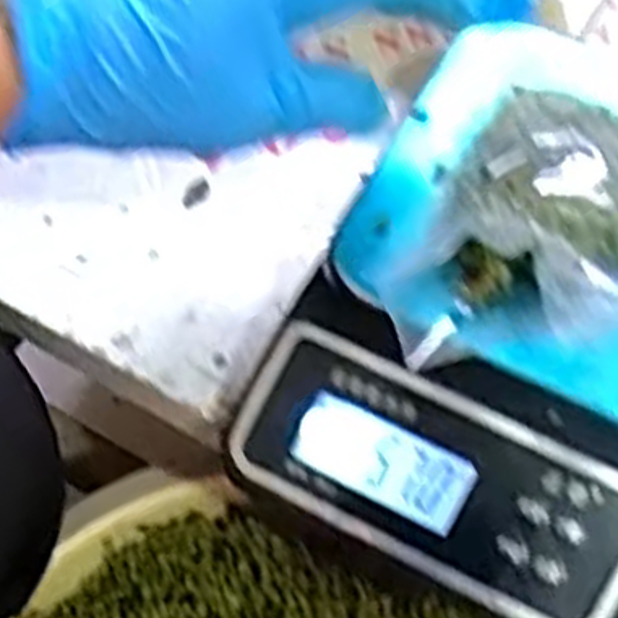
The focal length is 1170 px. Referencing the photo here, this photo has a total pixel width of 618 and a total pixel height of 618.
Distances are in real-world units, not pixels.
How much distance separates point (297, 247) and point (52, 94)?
168mm

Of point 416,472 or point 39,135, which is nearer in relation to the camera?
point 39,135

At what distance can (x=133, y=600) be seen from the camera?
519mm

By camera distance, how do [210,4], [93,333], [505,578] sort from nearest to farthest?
1. [210,4]
2. [505,578]
3. [93,333]

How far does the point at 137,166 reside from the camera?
0.502m

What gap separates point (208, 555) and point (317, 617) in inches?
2.28

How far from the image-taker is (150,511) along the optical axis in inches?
21.13

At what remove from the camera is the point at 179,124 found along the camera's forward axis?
1.142ft

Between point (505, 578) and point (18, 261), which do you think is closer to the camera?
point (505, 578)

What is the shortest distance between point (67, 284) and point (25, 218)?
37mm

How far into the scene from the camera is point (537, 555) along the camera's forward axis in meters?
0.405

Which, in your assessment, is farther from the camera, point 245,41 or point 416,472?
point 416,472

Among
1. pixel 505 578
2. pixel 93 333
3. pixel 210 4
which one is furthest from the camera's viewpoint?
pixel 93 333

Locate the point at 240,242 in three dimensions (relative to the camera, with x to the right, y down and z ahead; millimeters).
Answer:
(-28, -27, 484)

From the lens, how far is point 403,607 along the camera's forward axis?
0.531 m

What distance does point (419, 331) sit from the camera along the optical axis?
40.6cm

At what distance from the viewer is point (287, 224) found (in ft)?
1.594

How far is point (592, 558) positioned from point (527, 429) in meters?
0.049

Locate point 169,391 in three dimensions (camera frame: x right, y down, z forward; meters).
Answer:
(-0.054, 0.032, 0.451)

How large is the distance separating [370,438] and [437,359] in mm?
41

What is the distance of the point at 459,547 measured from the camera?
0.411 meters

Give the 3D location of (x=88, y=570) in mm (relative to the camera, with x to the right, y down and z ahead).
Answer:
(-104, 123, 536)

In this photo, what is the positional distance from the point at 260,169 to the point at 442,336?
0.142 meters
